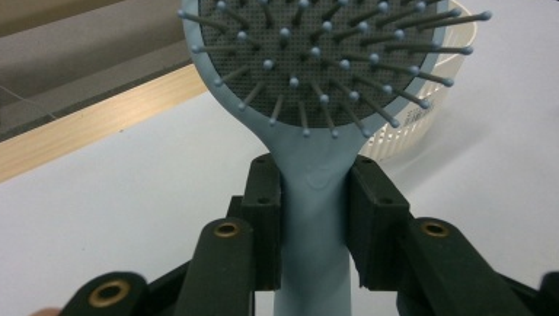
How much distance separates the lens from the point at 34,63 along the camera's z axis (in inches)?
67.75

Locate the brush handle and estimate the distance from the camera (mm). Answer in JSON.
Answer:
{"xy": [315, 223], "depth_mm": 91}

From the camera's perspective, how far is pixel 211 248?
65mm

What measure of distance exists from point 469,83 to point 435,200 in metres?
0.173

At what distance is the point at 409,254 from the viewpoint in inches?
2.69

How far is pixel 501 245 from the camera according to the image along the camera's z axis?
236mm

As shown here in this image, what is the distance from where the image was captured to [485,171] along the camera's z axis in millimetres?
279

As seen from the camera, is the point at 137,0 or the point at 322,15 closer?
the point at 322,15

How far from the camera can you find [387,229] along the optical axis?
7.6 centimetres

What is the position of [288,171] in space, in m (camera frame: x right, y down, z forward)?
(0.003, 0.004, 0.090)

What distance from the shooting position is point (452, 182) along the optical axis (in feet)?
0.899

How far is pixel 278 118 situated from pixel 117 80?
1.735 metres

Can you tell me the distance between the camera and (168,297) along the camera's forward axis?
6.6cm

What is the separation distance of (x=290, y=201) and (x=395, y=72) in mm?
45

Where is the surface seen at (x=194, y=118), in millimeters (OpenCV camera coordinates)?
(-92, -43, 346)

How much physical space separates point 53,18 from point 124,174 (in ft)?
4.609

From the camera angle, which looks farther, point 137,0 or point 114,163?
point 137,0

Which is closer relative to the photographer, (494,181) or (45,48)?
(494,181)
